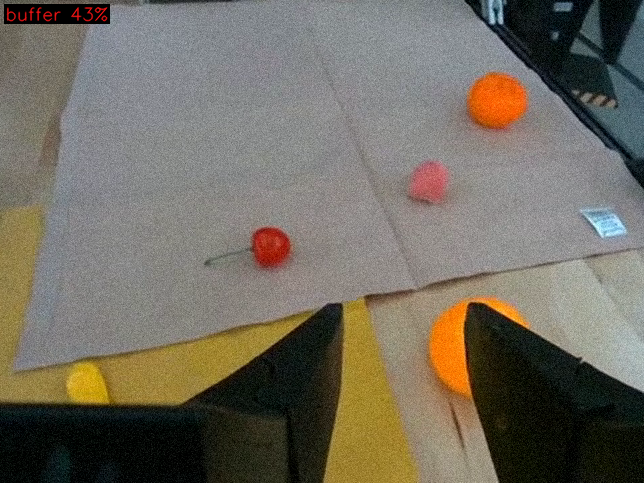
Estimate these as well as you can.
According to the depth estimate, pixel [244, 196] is 0.33 m from the camera.
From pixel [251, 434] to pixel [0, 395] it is 0.25 m.
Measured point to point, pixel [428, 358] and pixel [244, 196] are 0.17 m apart.
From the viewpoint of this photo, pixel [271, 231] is 0.28 m away.
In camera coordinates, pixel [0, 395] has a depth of 0.23 m.
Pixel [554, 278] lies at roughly 0.29 m from the camera.
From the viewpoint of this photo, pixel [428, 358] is 0.25 m away.
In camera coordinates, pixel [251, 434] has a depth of 0.04 m.
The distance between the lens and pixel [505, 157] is 0.37 m.
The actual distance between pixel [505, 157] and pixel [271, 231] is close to 0.22 m.
